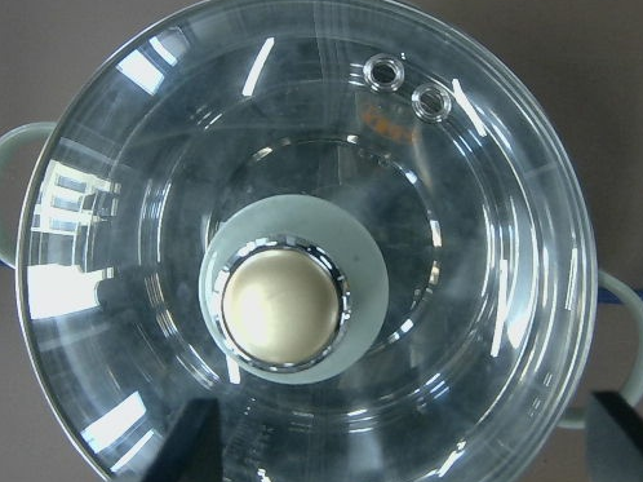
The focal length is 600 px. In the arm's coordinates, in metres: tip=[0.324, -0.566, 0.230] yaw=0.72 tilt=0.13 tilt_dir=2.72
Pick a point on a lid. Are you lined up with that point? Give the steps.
Lid: pixel (425, 229)
Going straight down, the gripper lands at: (392, 298)
Error right in the image ~ 0.019 m
Error up in the image ~ 0.039 m
Image right, in the arm's axes = (cos(yaw), sin(yaw)) = (cos(0.72), sin(0.72)) = (0.752, 0.659)
Image up, in the arm's axes = (-sin(yaw), cos(yaw)) = (-0.659, 0.752)
Move = error right * image right + error up * image up = 0.019 * (0.752, 0.659) + 0.039 * (-0.659, 0.752) = (-0.011, 0.042) m
Goal = tip + move = (0.324, -0.566) + (-0.011, 0.042) = (0.313, -0.524) m
Length of the move = sqrt((-0.011)**2 + 0.042**2) = 0.043 m
Lined up (within 0.02 m)? 0.043 >= 0.02, so no
